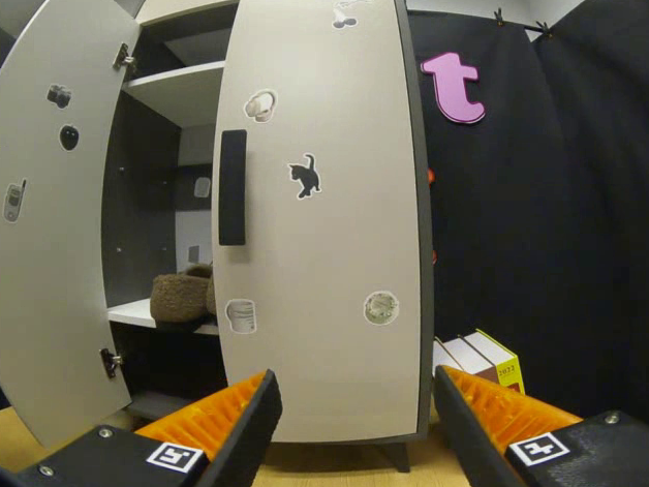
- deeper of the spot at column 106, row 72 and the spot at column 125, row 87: the spot at column 125, row 87
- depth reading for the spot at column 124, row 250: 0.55 metres
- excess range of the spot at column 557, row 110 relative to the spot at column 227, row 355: 0.38 metres
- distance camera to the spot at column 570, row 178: 0.77 metres
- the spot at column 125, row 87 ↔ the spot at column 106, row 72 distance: 0.07 metres
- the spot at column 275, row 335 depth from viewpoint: 0.40 metres
